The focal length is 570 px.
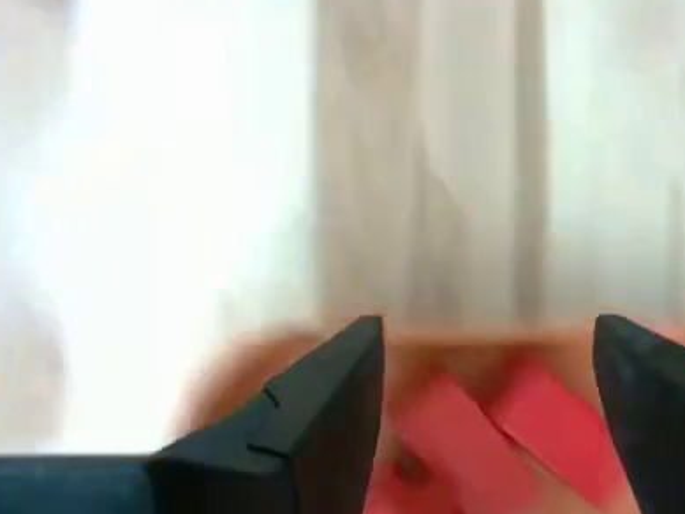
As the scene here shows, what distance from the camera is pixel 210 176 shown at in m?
0.235

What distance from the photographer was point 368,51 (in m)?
0.242

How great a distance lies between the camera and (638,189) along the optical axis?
0.839 ft

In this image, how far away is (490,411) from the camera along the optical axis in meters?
0.219

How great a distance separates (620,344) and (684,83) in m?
0.234

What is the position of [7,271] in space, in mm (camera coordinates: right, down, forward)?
(-120, 5, 228)

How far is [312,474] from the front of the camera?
0.066 metres

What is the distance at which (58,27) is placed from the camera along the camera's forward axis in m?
0.229

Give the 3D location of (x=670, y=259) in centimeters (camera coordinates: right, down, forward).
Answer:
(16.0, 0.2, 25.8)

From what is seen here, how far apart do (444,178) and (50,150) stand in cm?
15.3

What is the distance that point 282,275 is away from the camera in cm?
23.9

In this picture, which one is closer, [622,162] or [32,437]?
[32,437]

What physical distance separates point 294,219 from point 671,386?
0.182 meters

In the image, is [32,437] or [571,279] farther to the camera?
[571,279]

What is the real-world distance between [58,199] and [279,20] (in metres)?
0.109

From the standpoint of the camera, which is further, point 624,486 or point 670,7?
point 670,7

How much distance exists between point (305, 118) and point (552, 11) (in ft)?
0.412

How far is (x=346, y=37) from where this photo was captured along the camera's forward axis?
24.1 cm

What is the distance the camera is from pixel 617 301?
255 millimetres

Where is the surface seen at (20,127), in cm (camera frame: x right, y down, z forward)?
(-11.7, -4.8, 22.8)

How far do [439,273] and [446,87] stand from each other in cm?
8.2
